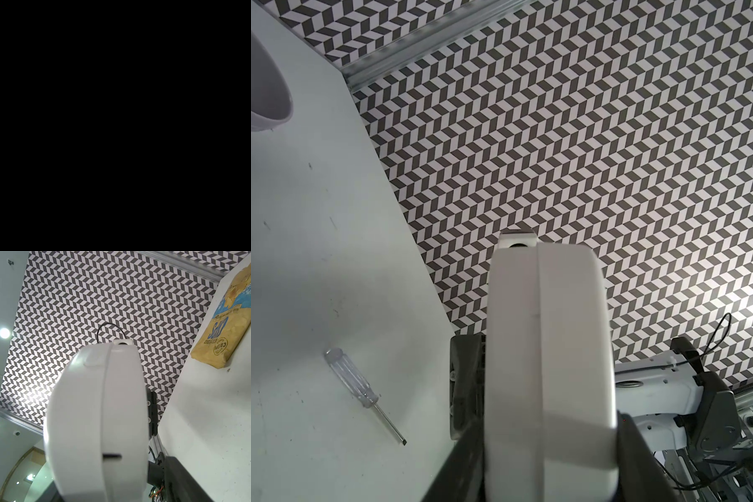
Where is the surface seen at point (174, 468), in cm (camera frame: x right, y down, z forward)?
(2.7, 4.8, 7.9)

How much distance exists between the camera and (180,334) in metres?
0.685

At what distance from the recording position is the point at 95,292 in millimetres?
669

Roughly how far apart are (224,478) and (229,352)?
0.248 meters

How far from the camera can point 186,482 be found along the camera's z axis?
0.068m

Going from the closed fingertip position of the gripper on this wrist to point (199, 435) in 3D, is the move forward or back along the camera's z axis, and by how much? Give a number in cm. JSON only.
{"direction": "forward", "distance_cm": 26.1}

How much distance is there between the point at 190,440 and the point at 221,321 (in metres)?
0.308

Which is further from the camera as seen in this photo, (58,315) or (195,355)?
(58,315)

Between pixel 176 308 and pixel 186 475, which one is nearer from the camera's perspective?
pixel 186 475

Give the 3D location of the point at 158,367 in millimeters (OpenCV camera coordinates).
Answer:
(159, -39, 705)

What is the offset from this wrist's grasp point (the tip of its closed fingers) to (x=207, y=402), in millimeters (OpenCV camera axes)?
(211, 8, 277)

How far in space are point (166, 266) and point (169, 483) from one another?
78.5 centimetres

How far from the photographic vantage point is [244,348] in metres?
0.329

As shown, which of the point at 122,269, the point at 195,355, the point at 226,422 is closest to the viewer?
the point at 226,422

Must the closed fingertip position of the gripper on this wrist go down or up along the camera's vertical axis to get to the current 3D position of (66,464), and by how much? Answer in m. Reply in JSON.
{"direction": "up", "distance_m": 0.023}

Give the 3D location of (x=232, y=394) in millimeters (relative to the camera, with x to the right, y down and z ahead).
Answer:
(216, 35, 306)

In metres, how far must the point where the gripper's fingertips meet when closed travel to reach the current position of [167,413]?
0.564

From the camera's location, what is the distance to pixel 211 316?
603 millimetres

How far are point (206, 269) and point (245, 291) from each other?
370 millimetres

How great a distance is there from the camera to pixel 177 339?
0.688 m

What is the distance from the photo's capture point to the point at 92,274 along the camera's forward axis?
66.0 cm

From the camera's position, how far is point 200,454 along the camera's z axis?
323mm

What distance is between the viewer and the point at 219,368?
14.51 inches

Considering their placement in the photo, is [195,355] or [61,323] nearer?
[195,355]

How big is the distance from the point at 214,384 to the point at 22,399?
35.34 inches

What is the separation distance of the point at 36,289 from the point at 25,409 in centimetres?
60.5

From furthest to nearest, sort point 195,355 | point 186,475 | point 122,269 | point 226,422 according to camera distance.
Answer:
point 122,269
point 195,355
point 226,422
point 186,475
